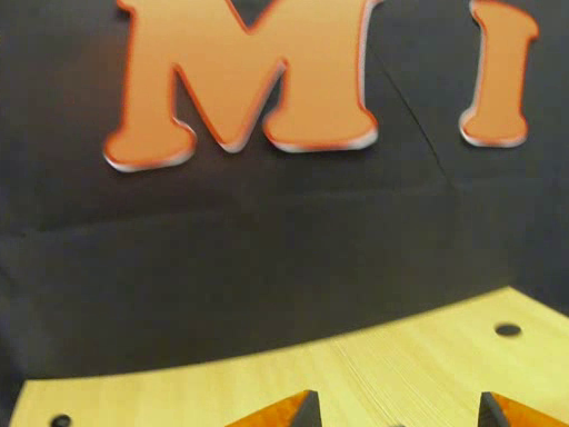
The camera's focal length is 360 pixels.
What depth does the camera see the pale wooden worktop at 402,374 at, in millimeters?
506mm, roughly.

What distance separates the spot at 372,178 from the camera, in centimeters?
53.1cm from the camera.

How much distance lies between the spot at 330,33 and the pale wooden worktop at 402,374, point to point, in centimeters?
Around 59.9cm, point to point.

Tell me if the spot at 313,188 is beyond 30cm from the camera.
Yep

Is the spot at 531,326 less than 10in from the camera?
Nope

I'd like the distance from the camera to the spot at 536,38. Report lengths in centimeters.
Looks like 46.6cm.

